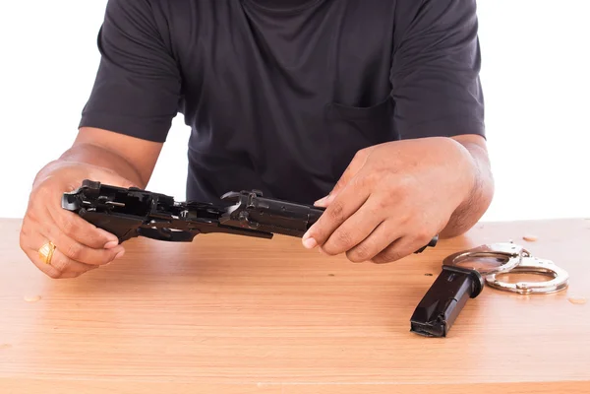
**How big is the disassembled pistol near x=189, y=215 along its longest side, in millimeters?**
310 millimeters

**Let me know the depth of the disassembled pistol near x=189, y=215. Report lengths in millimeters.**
1025 millimeters

